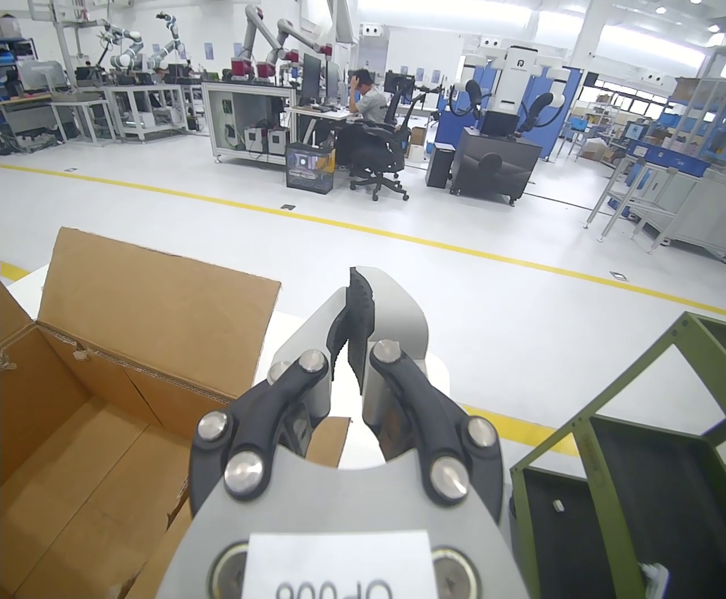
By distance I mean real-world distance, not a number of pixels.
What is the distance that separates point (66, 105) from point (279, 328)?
222.17 inches

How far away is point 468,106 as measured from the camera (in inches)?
125.11

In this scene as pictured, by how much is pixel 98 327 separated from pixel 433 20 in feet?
20.598

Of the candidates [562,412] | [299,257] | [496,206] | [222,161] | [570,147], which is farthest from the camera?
[570,147]

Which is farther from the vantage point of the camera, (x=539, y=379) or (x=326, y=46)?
(x=326, y=46)

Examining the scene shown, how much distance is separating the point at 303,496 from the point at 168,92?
5.896 m

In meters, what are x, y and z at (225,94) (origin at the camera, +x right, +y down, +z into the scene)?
(-1.403, -2.246, 2.983)

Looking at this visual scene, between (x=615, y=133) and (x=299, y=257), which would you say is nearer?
(x=299, y=257)

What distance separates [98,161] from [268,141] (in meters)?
2.148

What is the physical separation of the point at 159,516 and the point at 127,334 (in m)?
0.214

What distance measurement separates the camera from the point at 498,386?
1.184 metres

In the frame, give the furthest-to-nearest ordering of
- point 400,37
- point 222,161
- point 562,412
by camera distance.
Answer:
1. point 400,37
2. point 222,161
3. point 562,412

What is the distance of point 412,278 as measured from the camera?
1774mm

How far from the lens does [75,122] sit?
147.45 inches

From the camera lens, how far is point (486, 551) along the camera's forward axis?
0.046m

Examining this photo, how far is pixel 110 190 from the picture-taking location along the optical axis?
2514 mm

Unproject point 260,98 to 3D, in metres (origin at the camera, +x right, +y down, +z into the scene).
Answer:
(-1.056, -2.293, 3.128)

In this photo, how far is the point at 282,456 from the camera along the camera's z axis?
0.063 metres

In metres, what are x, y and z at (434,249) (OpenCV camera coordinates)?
(0.653, -0.325, 2.092)

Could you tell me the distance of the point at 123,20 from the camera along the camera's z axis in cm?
402.4

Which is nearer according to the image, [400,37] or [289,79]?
[289,79]

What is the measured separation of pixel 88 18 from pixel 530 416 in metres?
7.466

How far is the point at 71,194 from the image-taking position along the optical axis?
2.398m
